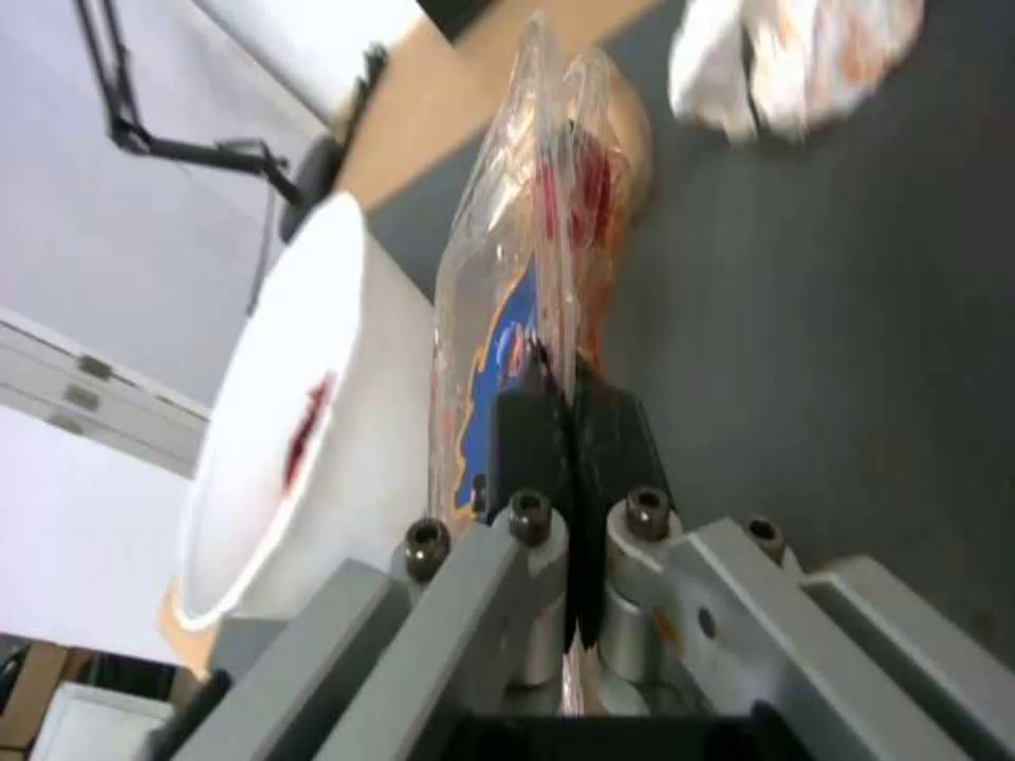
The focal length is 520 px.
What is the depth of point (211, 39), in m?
0.81
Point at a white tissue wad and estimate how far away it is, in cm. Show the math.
Position in the image: (826, 54)
Opposite edges: (669, 70), (888, 70)
Size in the image = 888 − 669 = 219 px
Real size ≈ 8.5 cm
Depth = focal length × real size / size in the image = 520 × 8.5 / 219 = 20.2 cm
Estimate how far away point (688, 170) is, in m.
0.27
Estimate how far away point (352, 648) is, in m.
0.07
